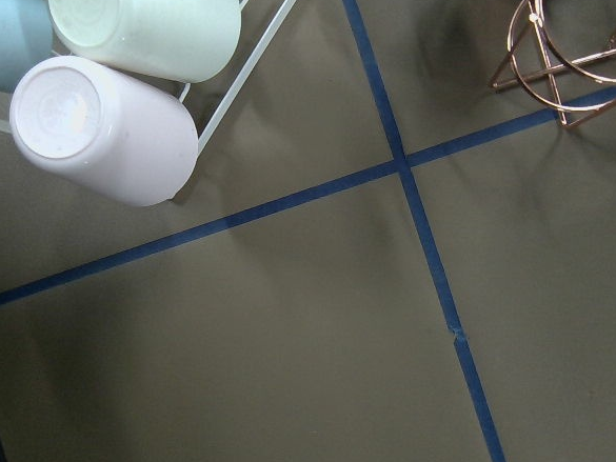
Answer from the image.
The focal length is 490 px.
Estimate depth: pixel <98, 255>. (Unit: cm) Maybe 40.9cm.
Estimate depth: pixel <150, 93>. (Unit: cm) Maybe 26.7cm.
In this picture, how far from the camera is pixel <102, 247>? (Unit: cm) About 40.8cm.
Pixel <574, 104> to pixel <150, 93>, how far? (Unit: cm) It comes to 29.2cm.
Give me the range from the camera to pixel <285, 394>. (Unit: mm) Estimated at 385mm.
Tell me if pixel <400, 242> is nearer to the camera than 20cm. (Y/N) N
